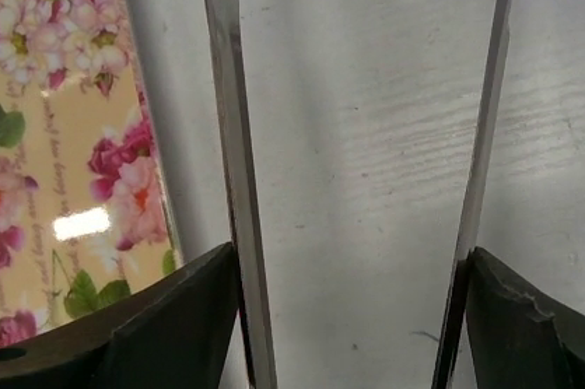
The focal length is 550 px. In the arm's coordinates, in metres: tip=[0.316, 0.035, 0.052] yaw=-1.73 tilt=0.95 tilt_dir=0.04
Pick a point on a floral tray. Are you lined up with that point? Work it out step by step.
Floral tray: pixel (45, 204)
Where the gripper would land if it went straight down: (383, 252)
Offset right in the picture ≈ -0.135 m
Offset up in the picture ≈ 0.016 m
Picture right, in the arm's axes = (cos(yaw), sin(yaw)) = (cos(-1.73), sin(-1.73)) = (-0.159, -0.987)
Picture up, in the arm's axes = (-sin(yaw), cos(yaw)) = (0.987, -0.159)
Move = offset right × picture right + offset up × picture up = -0.135 × (-0.159, -0.987) + 0.016 × (0.987, -0.159) = (0.037, 0.131) m
New position = tip + move = (0.316, 0.035) + (0.037, 0.131) = (0.353, 0.166) m
Length of the move = √(0.037² + 0.131²) = 0.136 m
Lined up (within 0.02 m)? 0.136 ≥ 0.02, so no
